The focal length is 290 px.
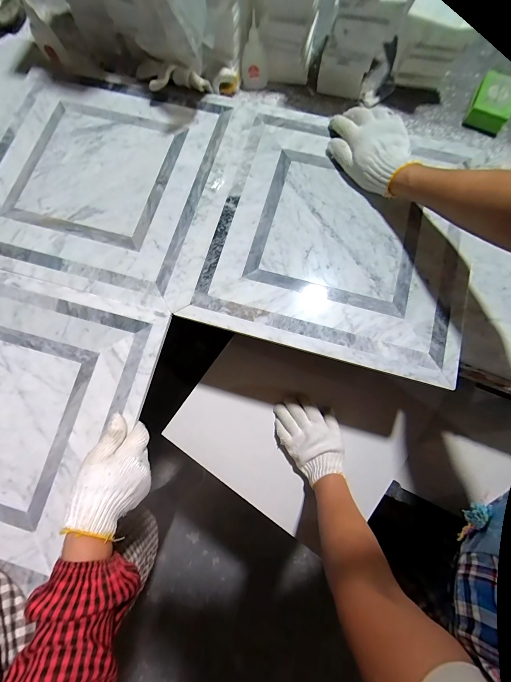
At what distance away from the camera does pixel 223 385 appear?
0.585 meters

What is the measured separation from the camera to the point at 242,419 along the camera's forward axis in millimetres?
564

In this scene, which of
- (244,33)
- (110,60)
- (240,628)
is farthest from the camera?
(240,628)

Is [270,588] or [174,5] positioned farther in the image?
[270,588]

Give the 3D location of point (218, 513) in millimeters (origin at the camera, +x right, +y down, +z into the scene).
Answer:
(-148, 680, 1129)

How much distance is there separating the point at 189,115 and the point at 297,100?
0.740 feet

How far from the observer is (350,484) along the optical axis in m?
0.532

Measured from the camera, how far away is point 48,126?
0.502 metres

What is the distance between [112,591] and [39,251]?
0.460m

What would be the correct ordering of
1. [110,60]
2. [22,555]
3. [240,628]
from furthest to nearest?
[240,628] → [110,60] → [22,555]

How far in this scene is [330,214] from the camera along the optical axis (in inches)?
17.82

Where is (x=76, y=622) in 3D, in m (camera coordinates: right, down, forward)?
(-0.169, 0.266, 0.271)

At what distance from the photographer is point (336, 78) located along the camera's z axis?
1.756 feet

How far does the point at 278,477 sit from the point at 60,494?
35.0 cm

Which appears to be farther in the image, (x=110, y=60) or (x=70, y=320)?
(x=110, y=60)

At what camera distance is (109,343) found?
40.7cm

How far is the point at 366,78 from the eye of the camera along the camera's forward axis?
1.973ft

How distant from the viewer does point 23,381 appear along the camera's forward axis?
0.404 m

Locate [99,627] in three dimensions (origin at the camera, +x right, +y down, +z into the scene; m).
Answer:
(-0.155, 0.285, 0.285)

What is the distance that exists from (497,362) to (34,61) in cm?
95.6

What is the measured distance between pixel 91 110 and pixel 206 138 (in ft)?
0.718

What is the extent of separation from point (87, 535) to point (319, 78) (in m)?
0.811

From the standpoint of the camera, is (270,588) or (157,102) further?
(270,588)
